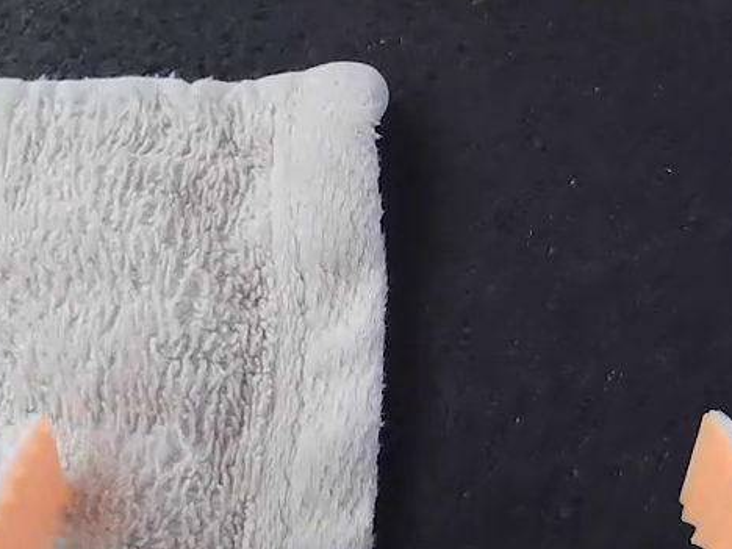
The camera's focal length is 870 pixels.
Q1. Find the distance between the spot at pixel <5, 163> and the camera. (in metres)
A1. 0.13 m.

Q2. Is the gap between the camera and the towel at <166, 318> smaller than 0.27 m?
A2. Yes.

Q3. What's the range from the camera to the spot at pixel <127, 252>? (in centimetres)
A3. 13 cm.

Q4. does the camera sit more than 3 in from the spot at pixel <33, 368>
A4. Yes.

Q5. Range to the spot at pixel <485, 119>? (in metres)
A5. 0.14 m.

